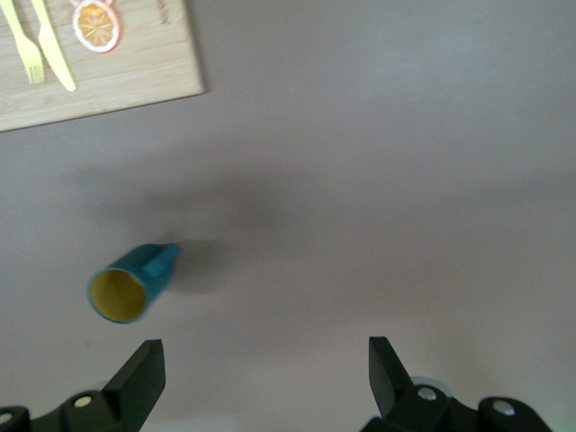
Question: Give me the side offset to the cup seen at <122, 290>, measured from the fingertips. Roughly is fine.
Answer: Left 22 centimeters

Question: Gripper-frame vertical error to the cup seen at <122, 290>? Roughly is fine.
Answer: Down 8 centimeters

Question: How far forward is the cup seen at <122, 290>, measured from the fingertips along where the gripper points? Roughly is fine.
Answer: 31 centimeters

